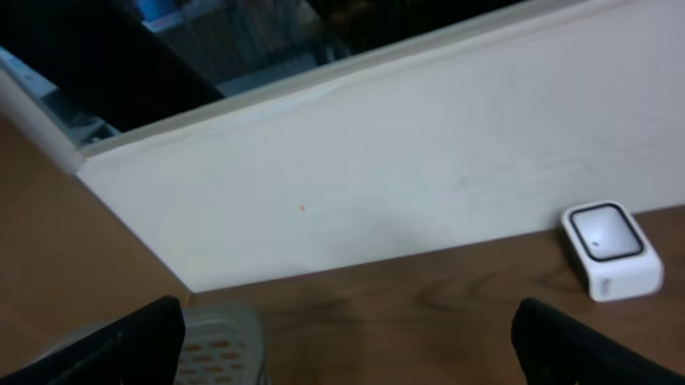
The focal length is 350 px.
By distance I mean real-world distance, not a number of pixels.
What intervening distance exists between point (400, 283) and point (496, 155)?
276 millimetres

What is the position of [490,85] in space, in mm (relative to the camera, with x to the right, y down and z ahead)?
(196, -146, 465)

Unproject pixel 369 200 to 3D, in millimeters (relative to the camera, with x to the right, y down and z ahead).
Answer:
(43, 13, 597)

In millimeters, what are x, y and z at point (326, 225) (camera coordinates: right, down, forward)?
(-33, 59, 639)

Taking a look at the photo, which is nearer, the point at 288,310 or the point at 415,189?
the point at 415,189

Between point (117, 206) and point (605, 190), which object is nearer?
point (605, 190)

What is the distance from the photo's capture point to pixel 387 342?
55.4 centimetres

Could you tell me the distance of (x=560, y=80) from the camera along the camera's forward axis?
1.494 ft

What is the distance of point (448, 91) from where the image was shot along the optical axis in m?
0.474

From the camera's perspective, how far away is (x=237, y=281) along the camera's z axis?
76.2 centimetres

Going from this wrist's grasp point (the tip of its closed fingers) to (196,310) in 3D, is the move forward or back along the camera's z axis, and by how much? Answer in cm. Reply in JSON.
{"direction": "forward", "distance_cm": 26.2}

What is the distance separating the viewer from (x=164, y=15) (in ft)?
1.601

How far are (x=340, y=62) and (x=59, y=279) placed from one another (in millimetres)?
555

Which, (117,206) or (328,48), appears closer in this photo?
(328,48)

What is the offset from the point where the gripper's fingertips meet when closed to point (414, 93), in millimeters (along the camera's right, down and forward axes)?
(97, -171, 385)

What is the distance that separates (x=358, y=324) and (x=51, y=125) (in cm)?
62.3

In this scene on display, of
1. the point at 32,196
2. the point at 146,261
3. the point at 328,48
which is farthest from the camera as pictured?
the point at 146,261

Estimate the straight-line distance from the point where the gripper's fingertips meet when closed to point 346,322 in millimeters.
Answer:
546

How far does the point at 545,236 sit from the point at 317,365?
0.448 metres

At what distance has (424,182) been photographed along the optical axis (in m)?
0.567

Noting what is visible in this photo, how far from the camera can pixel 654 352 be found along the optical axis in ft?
1.421

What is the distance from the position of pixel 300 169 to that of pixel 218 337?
0.947 feet

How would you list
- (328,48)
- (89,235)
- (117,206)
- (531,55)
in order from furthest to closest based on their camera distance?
(117,206) → (89,235) → (328,48) → (531,55)

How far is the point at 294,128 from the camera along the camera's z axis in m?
0.526

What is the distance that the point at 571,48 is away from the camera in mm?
432

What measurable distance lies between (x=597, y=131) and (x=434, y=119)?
236 millimetres

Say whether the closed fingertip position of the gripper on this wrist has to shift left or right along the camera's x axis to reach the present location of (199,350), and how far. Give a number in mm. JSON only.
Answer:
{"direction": "left", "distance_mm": 156}
